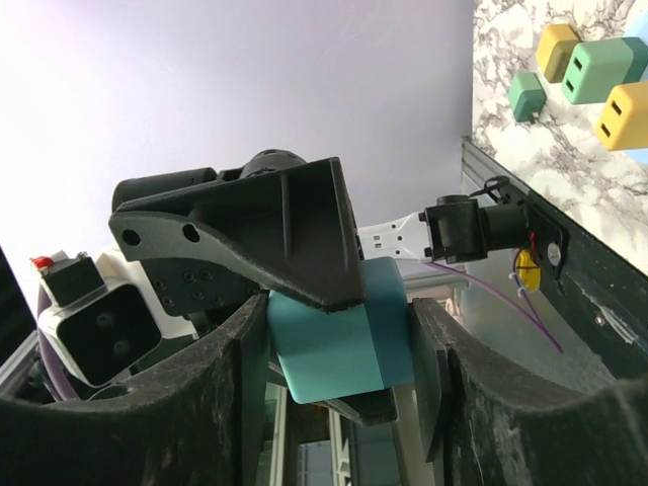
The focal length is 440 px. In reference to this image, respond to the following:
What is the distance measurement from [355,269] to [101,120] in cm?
80.8

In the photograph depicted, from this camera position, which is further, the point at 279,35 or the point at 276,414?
the point at 276,414

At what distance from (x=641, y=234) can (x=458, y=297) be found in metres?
0.673

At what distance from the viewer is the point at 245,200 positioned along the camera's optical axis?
0.185 m

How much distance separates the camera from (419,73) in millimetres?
765

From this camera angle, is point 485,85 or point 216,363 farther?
point 485,85

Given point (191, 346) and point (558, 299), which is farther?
point (558, 299)

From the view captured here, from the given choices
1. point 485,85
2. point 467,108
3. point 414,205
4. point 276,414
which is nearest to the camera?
point 485,85

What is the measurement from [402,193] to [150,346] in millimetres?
688

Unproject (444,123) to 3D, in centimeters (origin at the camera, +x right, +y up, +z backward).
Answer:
(22.7, 22.5, -80.4)

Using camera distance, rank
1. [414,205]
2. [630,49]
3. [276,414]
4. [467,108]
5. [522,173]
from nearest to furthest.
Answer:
1. [630,49]
2. [522,173]
3. [467,108]
4. [414,205]
5. [276,414]

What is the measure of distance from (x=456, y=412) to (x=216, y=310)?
171 millimetres

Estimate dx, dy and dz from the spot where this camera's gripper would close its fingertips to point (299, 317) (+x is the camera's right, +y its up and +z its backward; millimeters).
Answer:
(-15, -3, 15)

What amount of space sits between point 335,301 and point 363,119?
2.374 feet

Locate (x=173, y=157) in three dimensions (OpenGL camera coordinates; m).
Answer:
(-0.272, 0.157, -0.831)

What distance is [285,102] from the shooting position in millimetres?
788

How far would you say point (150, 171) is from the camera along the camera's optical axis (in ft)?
2.763

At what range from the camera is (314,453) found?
2.256 m

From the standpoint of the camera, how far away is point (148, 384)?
0.077 metres

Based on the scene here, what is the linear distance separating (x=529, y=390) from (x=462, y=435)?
13mm

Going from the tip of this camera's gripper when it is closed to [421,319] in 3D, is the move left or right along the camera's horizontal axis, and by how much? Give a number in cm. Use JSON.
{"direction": "right", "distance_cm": 1.8}

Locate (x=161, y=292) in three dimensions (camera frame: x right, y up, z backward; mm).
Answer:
(-77, -24, -218)

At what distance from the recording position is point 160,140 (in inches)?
32.12

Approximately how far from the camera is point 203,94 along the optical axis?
78.1 cm

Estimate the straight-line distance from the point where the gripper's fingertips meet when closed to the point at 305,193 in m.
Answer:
0.054

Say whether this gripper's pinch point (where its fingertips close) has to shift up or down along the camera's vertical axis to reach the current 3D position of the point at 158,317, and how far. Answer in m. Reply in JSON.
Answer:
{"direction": "down", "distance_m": 0.021}

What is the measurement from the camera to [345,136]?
81.4cm
